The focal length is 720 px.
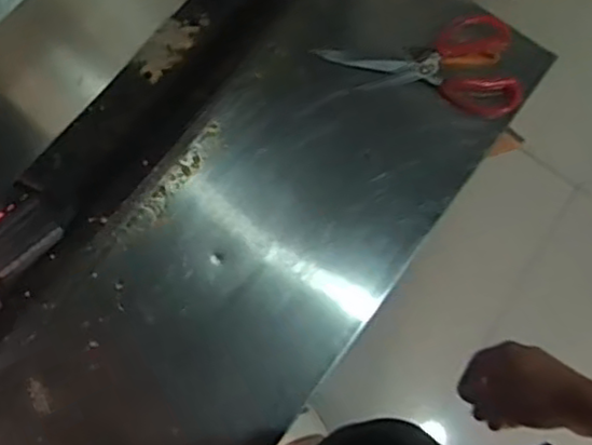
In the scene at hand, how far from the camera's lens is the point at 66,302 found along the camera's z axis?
0.702 meters

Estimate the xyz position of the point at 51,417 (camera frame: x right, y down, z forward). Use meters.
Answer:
(-0.237, 0.189, 0.691)

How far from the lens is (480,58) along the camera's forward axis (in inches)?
33.98

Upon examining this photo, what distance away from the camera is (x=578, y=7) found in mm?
1284

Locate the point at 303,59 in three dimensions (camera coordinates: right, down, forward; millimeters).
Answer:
(7, -181, 809)

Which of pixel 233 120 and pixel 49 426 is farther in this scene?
pixel 233 120

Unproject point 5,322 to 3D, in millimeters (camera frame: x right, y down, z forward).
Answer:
(-232, 81, 561)

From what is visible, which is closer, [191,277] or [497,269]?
[191,277]

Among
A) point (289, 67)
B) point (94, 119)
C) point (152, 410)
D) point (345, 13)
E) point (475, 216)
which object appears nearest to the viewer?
point (94, 119)

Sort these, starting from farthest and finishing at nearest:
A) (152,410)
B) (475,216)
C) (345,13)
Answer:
(475,216) > (345,13) > (152,410)

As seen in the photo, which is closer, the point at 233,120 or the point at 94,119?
the point at 94,119

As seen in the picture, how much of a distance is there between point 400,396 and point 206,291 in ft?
2.874

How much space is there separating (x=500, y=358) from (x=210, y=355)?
0.278 metres

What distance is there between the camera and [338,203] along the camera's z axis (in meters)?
0.827

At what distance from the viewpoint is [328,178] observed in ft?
2.717

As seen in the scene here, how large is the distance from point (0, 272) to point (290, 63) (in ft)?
1.331

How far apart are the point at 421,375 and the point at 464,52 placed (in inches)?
32.49

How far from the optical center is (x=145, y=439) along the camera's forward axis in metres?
0.712

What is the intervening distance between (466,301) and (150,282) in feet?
2.890

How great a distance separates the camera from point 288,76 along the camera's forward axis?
81.3cm

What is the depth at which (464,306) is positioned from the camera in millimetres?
1489

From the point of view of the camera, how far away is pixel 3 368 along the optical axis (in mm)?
677
